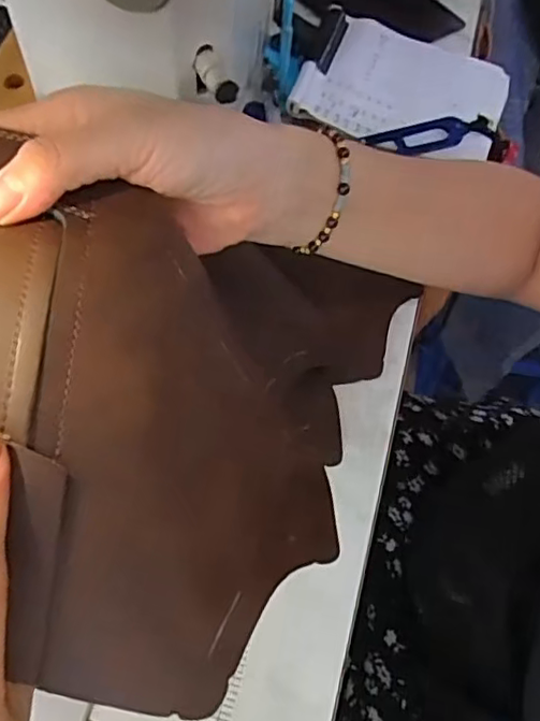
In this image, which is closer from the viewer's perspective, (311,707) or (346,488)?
(311,707)

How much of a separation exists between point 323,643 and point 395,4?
450mm

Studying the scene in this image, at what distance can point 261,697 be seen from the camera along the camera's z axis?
31.6 cm

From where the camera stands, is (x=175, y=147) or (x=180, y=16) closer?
(x=175, y=147)

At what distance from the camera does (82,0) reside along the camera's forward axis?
13.54 inches

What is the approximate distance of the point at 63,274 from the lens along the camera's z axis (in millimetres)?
208

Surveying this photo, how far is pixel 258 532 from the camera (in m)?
0.209

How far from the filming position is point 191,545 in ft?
0.640

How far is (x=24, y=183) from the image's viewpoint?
0.688 ft

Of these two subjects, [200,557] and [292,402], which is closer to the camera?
[200,557]

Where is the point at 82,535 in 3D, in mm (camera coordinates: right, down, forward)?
(-55, 51, 185)

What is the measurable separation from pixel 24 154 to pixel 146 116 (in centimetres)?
4.6

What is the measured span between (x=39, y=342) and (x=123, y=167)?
0.232 feet

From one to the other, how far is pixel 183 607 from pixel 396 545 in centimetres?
33.6

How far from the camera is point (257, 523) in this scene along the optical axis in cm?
21.0

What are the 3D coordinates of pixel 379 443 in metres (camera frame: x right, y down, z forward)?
(0.062, 0.047, 0.363)

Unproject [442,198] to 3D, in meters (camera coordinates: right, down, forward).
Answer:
(0.084, -0.079, 0.310)

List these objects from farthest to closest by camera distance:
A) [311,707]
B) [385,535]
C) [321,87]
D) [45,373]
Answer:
[385,535] → [321,87] → [311,707] → [45,373]

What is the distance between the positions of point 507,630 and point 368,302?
0.200 metres

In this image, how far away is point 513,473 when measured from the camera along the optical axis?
403mm

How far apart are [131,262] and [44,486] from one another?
78mm

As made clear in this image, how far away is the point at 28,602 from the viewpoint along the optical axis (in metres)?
0.177

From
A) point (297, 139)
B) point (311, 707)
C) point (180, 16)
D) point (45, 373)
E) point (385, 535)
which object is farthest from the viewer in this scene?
point (385, 535)
